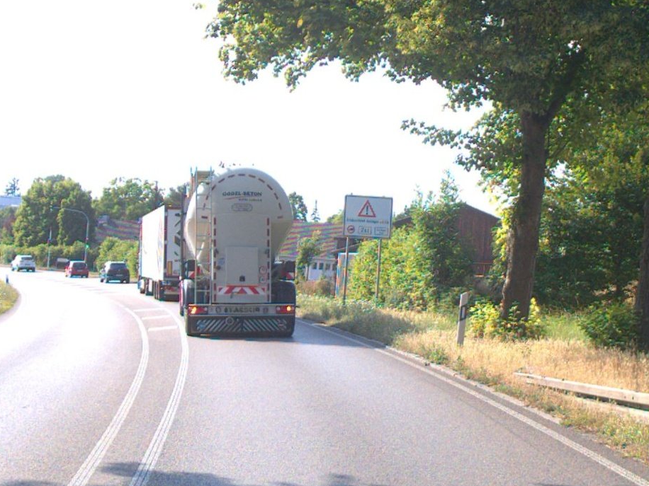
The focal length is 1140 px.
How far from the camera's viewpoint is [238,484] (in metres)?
8.17

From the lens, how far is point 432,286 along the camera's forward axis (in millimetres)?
35669

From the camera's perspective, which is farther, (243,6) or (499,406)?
(243,6)

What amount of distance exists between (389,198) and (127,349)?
1505 cm

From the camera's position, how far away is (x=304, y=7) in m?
18.2

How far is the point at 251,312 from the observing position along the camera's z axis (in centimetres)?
2585

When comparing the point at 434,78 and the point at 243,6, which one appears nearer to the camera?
the point at 243,6

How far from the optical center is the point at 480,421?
1197 cm

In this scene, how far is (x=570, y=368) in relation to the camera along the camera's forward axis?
49.1 feet

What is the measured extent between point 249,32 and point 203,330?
7.65m

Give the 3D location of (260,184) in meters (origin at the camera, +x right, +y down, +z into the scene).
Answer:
(-1.47, -1.26, 26.20)

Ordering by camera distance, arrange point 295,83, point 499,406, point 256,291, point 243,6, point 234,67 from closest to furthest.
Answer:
1. point 499,406
2. point 243,6
3. point 234,67
4. point 295,83
5. point 256,291

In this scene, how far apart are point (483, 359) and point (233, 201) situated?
10.1 metres

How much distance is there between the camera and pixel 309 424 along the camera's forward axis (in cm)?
1145

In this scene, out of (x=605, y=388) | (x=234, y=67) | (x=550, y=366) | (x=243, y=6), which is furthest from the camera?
(x=234, y=67)

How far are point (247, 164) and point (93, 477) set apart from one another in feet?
63.9

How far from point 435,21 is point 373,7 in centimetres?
309

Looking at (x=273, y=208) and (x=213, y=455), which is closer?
(x=213, y=455)

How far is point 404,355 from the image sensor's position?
2076 cm

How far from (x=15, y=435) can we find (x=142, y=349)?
37.9ft

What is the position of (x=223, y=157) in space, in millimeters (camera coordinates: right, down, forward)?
(-2298, -1867, 26159)

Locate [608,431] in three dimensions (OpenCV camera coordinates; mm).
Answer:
(2694, 1701, 10793)

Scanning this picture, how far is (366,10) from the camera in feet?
57.8
